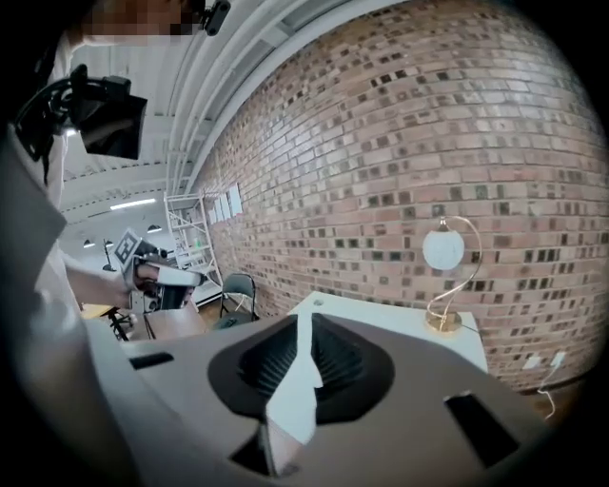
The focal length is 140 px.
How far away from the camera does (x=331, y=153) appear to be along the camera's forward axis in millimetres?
633

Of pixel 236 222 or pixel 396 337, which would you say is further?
pixel 236 222

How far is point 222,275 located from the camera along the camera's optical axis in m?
2.295

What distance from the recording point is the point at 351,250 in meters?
0.693

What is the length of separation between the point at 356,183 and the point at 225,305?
2600mm

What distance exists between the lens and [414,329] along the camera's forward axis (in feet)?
1.348

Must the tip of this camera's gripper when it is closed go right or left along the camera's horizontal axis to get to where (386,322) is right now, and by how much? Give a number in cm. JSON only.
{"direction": "right", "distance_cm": 34.3}

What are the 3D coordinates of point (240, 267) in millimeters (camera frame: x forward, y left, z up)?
(1641, 771, -320)

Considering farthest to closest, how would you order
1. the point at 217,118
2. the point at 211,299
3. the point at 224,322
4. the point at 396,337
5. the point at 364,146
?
the point at 211,299, the point at 217,118, the point at 224,322, the point at 364,146, the point at 396,337

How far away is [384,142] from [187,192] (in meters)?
4.455

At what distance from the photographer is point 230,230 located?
157.8cm

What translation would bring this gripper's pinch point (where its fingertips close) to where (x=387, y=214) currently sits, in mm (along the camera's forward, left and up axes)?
(439, -358, 166)

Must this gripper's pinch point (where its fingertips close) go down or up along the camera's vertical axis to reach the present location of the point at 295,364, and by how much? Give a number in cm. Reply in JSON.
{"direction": "down", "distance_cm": 35.3}

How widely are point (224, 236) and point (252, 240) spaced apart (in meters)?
0.777

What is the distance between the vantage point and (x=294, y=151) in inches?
30.16

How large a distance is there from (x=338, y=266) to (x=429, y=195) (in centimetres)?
54.3

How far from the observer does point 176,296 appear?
8.14 inches

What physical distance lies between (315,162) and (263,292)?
1.275 m

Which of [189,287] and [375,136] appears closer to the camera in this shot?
[189,287]

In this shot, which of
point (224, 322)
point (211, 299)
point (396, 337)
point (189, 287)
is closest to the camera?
point (396, 337)

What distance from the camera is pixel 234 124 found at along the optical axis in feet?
3.669

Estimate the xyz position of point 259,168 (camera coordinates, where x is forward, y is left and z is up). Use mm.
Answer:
(1002, 340, 555)

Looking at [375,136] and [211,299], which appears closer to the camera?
[375,136]

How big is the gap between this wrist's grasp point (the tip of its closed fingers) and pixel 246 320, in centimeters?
133.9

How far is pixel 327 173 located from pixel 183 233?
313.9 cm

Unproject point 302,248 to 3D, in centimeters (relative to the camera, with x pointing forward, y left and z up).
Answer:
(90.6, 1.1, -4.7)

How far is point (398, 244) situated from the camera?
545 mm
